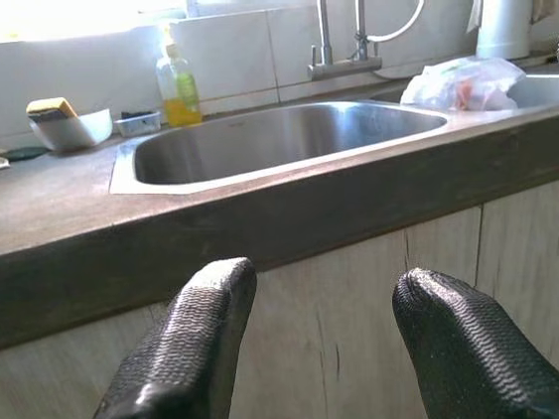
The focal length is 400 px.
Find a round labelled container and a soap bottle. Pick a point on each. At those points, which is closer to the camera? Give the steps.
Round labelled container: pixel (505, 25), depth ≈ 88.9 cm
Soap bottle: pixel (177, 83), depth ≈ 76.5 cm
Comparison: 76.5 < 88.9
Answer: soap bottle
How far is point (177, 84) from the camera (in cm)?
76.6
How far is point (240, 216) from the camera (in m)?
0.366
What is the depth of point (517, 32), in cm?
89.2
